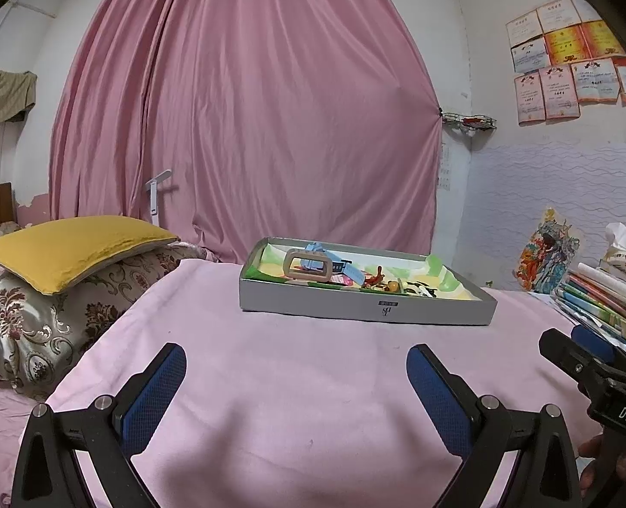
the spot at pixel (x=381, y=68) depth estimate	110.2 centimeters.
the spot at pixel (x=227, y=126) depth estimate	119.3 centimeters.
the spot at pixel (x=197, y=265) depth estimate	39.4 centimeters.
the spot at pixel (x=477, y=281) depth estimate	123.7 centimeters.
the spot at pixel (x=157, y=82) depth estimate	103.1 centimeters.
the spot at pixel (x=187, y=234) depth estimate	130.9 centimeters.
